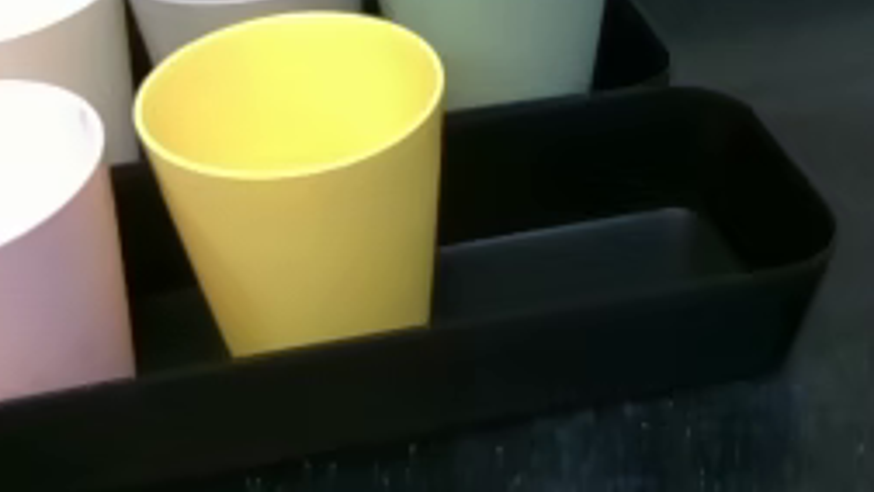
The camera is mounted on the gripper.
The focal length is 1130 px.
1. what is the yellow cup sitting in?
it's sitting in a black tray.
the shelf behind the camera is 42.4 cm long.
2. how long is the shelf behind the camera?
the shelf behind the camera is 42.4 cm long.
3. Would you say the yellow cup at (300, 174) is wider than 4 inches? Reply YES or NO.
NO.
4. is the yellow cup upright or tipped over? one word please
upright
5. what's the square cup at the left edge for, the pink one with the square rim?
the pink cup's rim is actually round, not square, and there's no telling what it's for.
